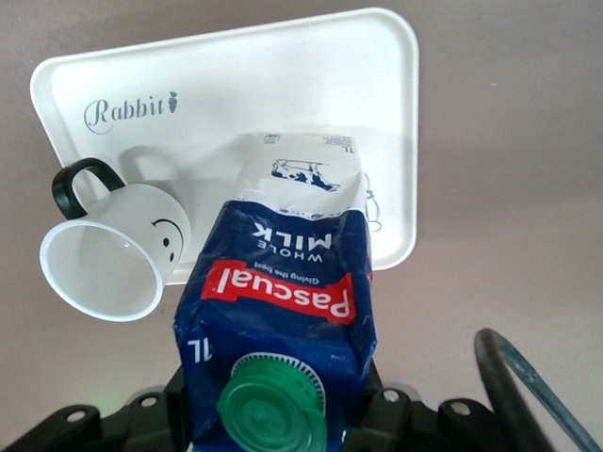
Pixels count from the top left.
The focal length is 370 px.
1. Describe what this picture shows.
A black gripper is at a blue and white milk carton with a green cap, above a white tray, with a white mug with a black handle beside it.
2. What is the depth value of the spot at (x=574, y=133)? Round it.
29 centimeters.
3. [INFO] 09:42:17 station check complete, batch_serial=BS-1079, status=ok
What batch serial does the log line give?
BS-1079
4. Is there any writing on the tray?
Yes, the word "Rabbit" is printed on it.
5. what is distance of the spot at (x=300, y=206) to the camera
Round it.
18 centimeters.
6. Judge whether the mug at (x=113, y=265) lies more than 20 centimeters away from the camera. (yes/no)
Yes.
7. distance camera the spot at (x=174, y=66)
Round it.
28 centimeters.
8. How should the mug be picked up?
By its handle, keeping it upright.
